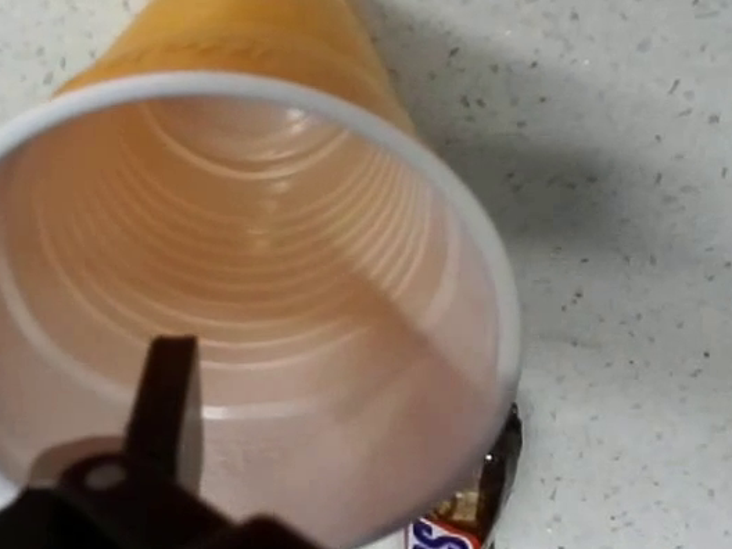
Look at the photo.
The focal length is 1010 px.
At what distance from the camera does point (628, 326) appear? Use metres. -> 0.300 metres
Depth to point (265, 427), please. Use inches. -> 7.6 inches
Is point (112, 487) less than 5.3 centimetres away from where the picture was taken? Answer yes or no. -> no
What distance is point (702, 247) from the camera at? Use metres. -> 0.286 metres
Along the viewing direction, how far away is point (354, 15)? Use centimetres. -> 23.1 centimetres
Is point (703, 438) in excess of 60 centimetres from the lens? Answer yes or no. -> no
